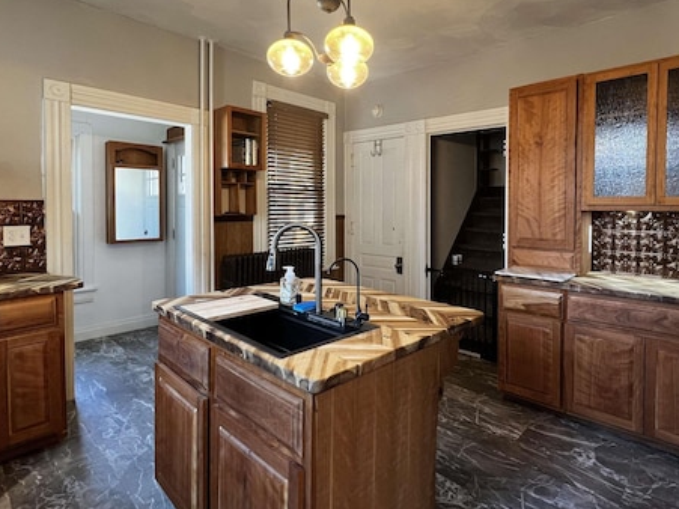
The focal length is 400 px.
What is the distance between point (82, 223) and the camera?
4.50m

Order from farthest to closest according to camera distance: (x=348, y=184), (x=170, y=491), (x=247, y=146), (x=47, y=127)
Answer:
(x=348, y=184), (x=247, y=146), (x=47, y=127), (x=170, y=491)

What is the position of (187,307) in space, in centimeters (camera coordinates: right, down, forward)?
(-66, 22, 188)

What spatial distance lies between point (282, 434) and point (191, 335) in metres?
0.66

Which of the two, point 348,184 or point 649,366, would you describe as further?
point 348,184

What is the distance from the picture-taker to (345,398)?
1.25m

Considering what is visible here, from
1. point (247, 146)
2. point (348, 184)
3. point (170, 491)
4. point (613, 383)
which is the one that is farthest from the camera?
point (348, 184)

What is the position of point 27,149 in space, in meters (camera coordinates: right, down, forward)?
(-2.15, -0.75, 2.97)

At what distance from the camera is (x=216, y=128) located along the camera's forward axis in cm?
377

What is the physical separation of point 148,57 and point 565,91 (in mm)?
3327

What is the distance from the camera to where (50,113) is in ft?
9.86

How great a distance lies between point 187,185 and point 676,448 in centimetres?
403

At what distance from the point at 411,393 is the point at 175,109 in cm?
320

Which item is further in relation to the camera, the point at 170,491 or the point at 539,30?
the point at 539,30

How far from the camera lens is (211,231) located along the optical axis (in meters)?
3.85

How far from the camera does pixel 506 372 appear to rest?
2.99 metres

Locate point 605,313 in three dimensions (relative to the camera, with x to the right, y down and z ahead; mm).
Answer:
(1683, 367, 2446)

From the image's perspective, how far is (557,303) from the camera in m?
2.65

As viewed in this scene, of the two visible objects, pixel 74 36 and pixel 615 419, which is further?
pixel 74 36

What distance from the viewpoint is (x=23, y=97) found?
114 inches

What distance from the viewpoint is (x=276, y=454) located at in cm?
131

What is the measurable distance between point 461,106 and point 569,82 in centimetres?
123

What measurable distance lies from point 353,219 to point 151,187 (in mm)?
2407
